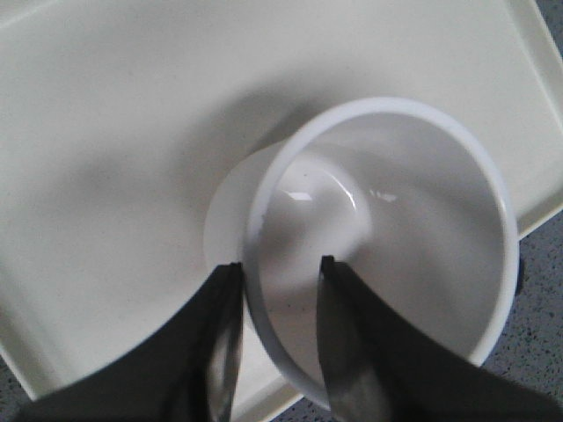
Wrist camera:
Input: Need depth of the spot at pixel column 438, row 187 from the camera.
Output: Somewhere near 0.159 m.
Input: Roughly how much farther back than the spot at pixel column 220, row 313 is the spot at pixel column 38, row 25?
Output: Estimated 0.101 m.
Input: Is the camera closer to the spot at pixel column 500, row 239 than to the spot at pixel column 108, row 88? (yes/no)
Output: Yes.
